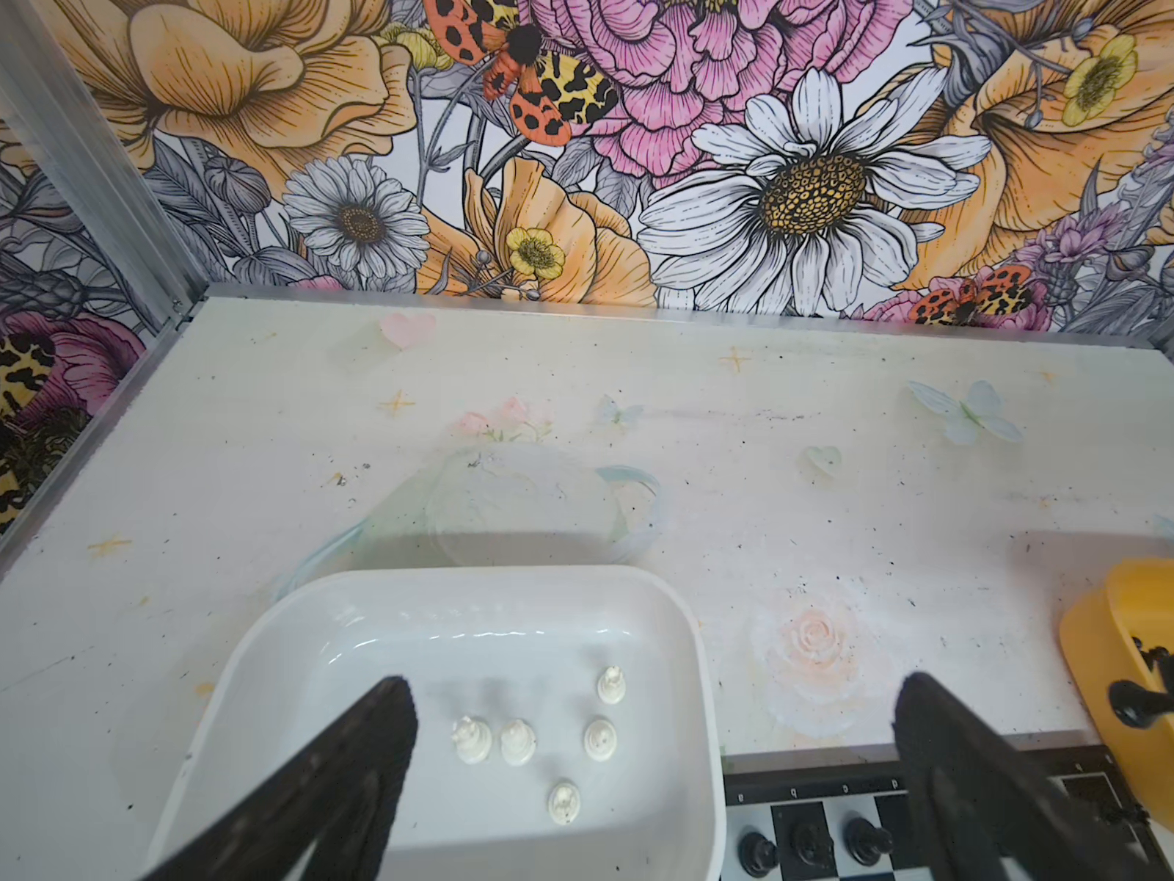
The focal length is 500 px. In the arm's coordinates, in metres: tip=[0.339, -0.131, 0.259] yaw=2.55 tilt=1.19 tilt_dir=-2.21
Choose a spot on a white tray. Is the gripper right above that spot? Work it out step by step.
White tray: pixel (276, 655)
Where the gripper would land: (597, 831)
Offset right in the picture ≈ -0.183 m
Offset up in the picture ≈ 0.068 m
Picture right, in the arm's axes = (cos(yaw), sin(yaw)) = (cos(2.55), sin(2.55)) = (-0.830, 0.558)
Picture up, in the arm's axes = (-sin(yaw), cos(yaw)) = (-0.558, -0.830)
Move = offset right × picture right + offset up × picture up = -0.183 × (-0.830, 0.558) + 0.068 × (-0.558, -0.830) = (0.114, -0.159) m
Target = tip + move = (0.339, -0.131) + (0.114, -0.159) = (0.453, -0.290) m
Distance to move = √(0.114² + (-0.159)²) = 0.196 m
Lined up (within 0.02 m)? 0.196 ≥ 0.02, so no
